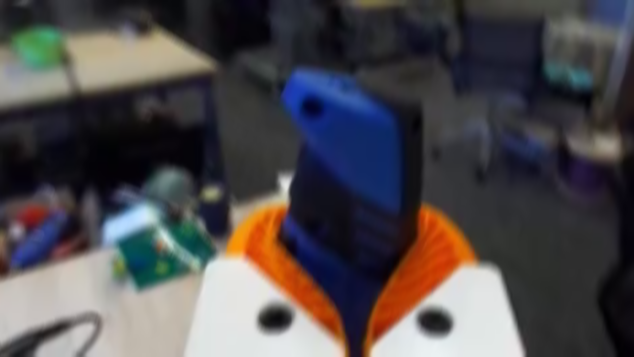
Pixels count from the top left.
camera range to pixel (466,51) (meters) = 3.10
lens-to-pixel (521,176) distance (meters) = 3.33
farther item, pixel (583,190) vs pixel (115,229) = pixel (583,190)
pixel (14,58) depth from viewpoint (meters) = 2.88
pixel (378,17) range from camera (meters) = 4.96
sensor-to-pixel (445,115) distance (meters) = 4.18
